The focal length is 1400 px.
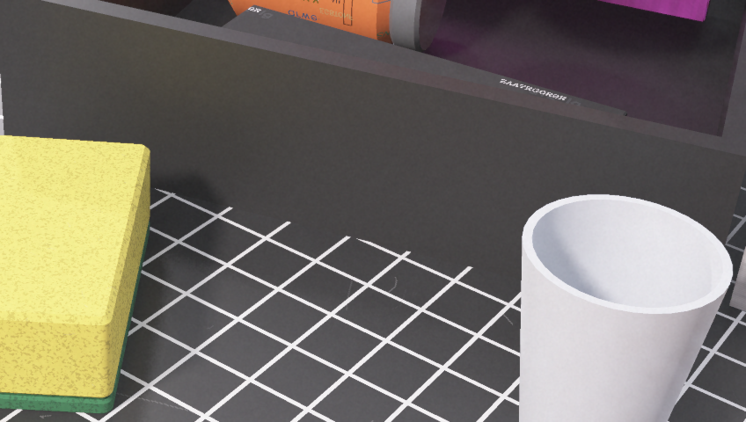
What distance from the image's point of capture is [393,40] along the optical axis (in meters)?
0.68

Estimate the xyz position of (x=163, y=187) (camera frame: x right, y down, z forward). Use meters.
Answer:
(-0.088, -0.010, 0.583)

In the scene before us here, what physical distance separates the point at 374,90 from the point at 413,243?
6.8cm

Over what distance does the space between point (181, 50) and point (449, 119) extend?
11.0 centimetres

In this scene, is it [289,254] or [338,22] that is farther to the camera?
[338,22]

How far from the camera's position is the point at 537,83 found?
69.1 centimetres

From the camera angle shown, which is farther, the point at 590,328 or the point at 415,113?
the point at 415,113

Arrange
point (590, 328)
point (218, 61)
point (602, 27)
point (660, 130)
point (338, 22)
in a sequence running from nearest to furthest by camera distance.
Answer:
point (590, 328)
point (660, 130)
point (218, 61)
point (338, 22)
point (602, 27)

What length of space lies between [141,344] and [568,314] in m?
0.16

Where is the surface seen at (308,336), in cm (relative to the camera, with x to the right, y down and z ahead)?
(-2.4, 4.6, 50.9)

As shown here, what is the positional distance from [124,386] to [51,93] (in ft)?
0.51

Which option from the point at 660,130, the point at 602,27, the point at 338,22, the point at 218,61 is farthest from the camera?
the point at 602,27

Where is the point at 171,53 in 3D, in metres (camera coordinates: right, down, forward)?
(-0.079, -0.062, 0.549)

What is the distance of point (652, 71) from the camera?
28.13 inches

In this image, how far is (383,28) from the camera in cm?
67.6

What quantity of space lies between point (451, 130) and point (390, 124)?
0.02 meters

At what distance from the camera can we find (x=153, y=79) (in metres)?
0.56

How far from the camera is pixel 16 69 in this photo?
57.6cm

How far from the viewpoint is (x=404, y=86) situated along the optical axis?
0.53 m

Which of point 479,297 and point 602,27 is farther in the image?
point 602,27

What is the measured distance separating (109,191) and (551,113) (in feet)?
0.54

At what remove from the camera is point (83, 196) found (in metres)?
0.50

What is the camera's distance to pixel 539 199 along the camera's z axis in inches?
20.91
